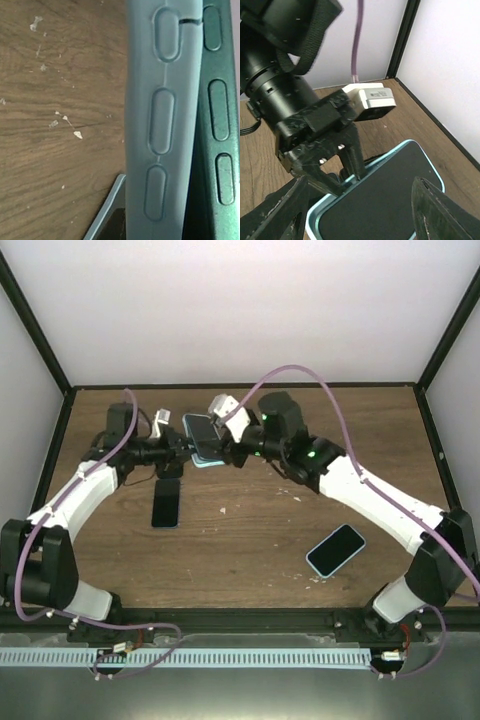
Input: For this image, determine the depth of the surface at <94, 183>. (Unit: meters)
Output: It's 0.456 metres away.
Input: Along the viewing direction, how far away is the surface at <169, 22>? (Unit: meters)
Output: The camera is 0.047 metres from the surface at <169, 22>.
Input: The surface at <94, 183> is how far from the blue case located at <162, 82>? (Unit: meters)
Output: About 0.421 metres, straight-line.
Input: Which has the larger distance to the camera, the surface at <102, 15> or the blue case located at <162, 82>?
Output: The surface at <102, 15> is more distant.
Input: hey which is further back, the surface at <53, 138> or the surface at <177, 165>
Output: The surface at <53, 138> is more distant.
